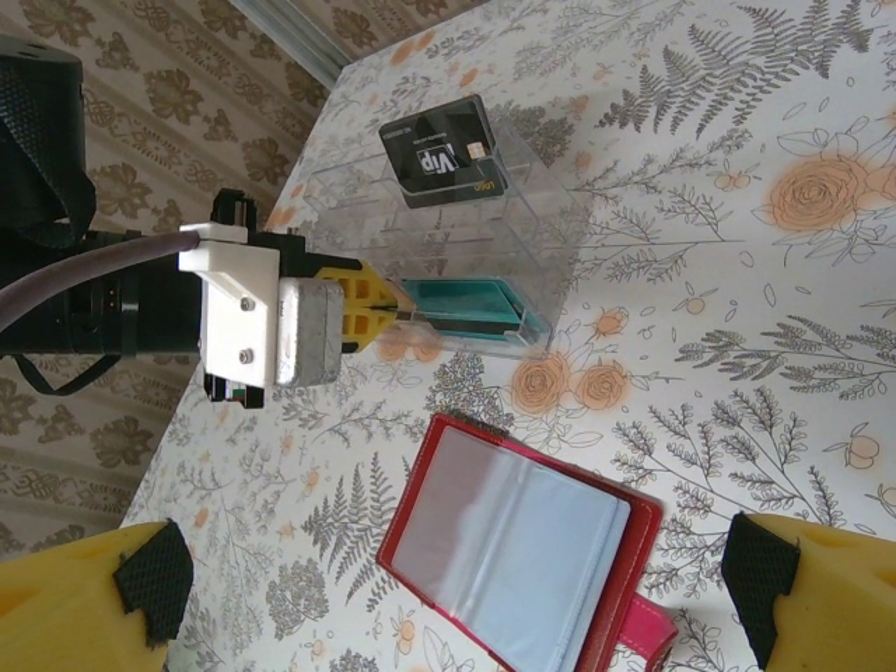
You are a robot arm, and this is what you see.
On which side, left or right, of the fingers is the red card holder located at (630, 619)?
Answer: The answer is right.
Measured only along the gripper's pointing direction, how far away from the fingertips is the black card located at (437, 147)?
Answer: 10.8 in forward.
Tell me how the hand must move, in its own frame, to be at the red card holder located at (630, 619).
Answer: You'd move 3.1 in right, 5.7 in down and 3.8 in forward.
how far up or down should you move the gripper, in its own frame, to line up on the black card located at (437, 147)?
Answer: The TCP, moving up or down in the gripper's frame to center on the black card located at (437, 147), needs to go 1.4 in up.
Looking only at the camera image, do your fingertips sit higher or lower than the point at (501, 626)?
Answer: In the camera image, the fingertips appear higher than the point at (501, 626).
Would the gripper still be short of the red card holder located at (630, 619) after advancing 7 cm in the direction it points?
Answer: Yes
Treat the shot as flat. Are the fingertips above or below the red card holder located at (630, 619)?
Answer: The fingertips appear above the red card holder located at (630, 619) in the shot.
